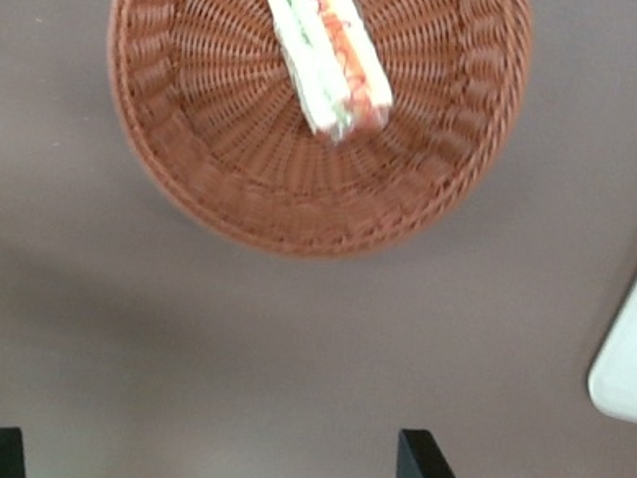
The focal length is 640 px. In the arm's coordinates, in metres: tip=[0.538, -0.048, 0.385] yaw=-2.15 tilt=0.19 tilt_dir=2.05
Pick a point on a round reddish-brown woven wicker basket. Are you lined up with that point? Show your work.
Round reddish-brown woven wicker basket: at (216, 128)
Where the gripper would land: (287, 149)
Gap right in the image ≈ -0.057 m
Gap up in the image ≈ 0.018 m
Image right, in the arm's axes = (cos(yaw), sin(yaw)) = (cos(-2.15), sin(-2.15)) = (-0.547, -0.837)
Image up, in the arm's axes = (-sin(yaw), cos(yaw)) = (0.837, -0.547)
Move = gap right × image right + gap up × image up = -0.057 × (-0.547, -0.837) + 0.018 × (0.837, -0.547) = (0.046, 0.038) m
Target = tip + move = (0.538, -0.048) + (0.046, 0.038) = (0.584, -0.010) m
Distance to move = √(0.046² + 0.038²) = 0.060 m
Lined up (within 0.02 m)? 0.060 ≥ 0.02, so no
